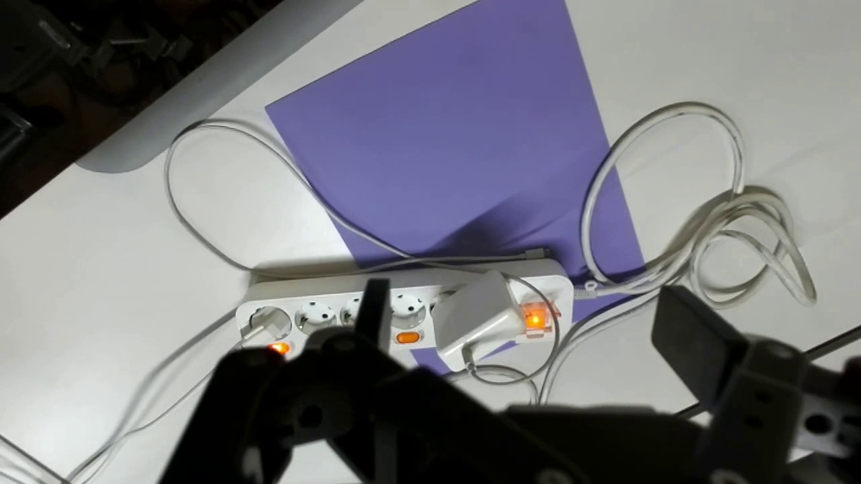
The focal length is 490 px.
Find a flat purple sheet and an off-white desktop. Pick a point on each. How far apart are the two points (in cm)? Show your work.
Flat purple sheet: pixel (465, 134), depth ≈ 43.4 cm
Off-white desktop: pixel (101, 269), depth ≈ 47.1 cm
Gap across the image ≈ 36.5 cm
Depth gap = 47.1 - 43.4 = 3.7 cm
Total distance = sqrt(gap across the image^2 + depth gap^2) = sqrt(36.5^2 + 3.7^2) = 36.7 cm
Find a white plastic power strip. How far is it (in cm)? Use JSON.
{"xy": [403, 285], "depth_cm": 45.4}
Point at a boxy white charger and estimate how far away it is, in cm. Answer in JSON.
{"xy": [477, 310], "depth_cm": 40.4}
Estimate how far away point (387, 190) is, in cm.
45.2
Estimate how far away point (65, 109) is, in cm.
41.9
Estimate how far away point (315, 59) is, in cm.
40.2
